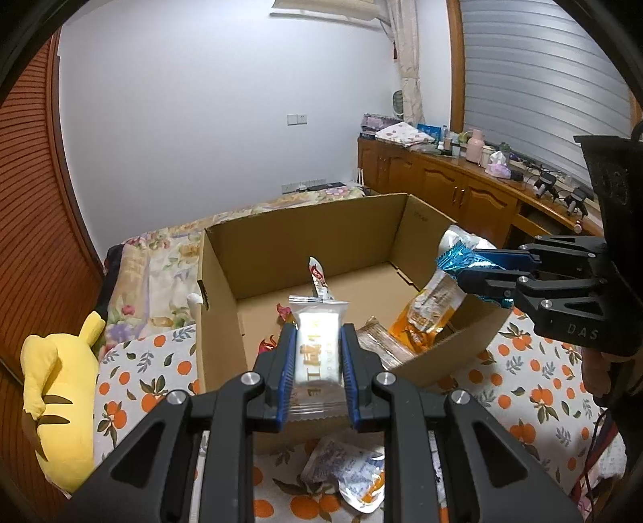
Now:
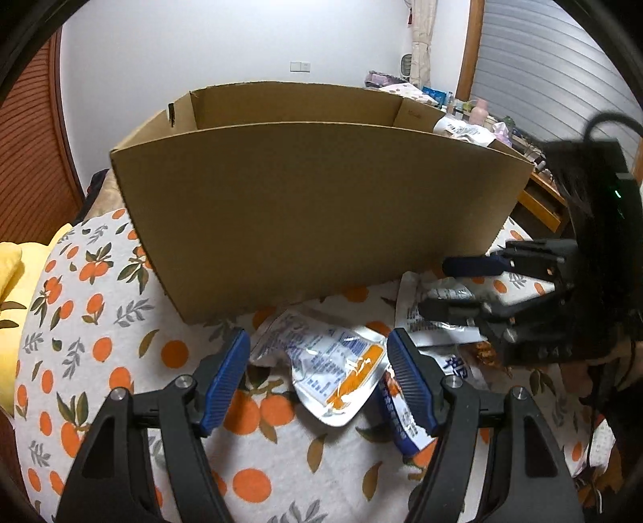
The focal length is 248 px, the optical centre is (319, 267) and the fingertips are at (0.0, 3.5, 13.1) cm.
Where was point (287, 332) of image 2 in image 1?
[332, 459]
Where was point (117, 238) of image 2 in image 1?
[167, 371]
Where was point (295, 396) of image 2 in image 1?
[340, 495]
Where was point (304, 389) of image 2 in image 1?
[346, 493]
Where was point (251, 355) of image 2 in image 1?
[309, 474]
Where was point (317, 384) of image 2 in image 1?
[354, 489]
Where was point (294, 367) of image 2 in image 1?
[339, 480]
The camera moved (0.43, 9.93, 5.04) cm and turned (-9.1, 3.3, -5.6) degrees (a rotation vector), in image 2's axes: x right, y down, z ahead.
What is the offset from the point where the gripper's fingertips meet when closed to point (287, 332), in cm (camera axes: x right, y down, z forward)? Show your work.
Match in image 1: (332, 459)
Lens distortion: too large to triangulate
Depth by eye ≈ 14.3 cm
Right of the camera = (x − centre x) × depth / focal length = (287 − 319) × 14.3 / 248 = -1.8 cm
Down from the camera = (y − centre y) × depth / focal length = (332 − 267) × 14.3 / 248 = 3.7 cm
From the fingertips = (right, down, depth) − fingertips = (-1.8, 3.7, 14.3) − (0.0, 3.5, 13.1) = (-1.8, 0.2, 1.2) cm
Between the fingers? maybe
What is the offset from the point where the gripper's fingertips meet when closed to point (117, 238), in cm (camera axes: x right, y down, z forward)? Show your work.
Match in image 1: (167, 371)
Lens distortion: too large to triangulate
Depth by eye ≈ 19.6 cm
Right of the camera ≈ -21.4 cm
Down from the camera ≈ -3.0 cm
From the fingertips = (right, down, depth) − fingertips = (-21.4, -3.0, 19.6) − (0.0, 3.5, 13.1) = (-21.4, -6.5, 6.5) cm
Between the fingers? no
